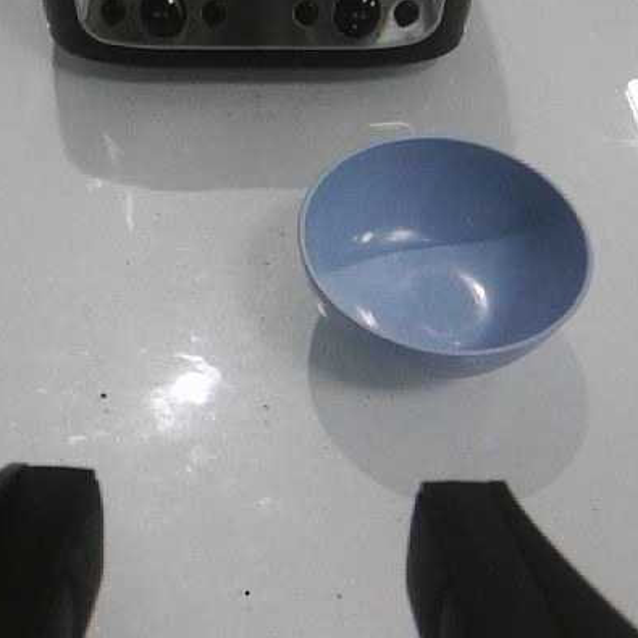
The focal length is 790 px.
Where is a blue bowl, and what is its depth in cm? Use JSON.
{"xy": [440, 244], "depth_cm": 42.4}
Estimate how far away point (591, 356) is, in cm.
39.7
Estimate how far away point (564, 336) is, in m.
0.403
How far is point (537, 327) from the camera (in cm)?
35.6
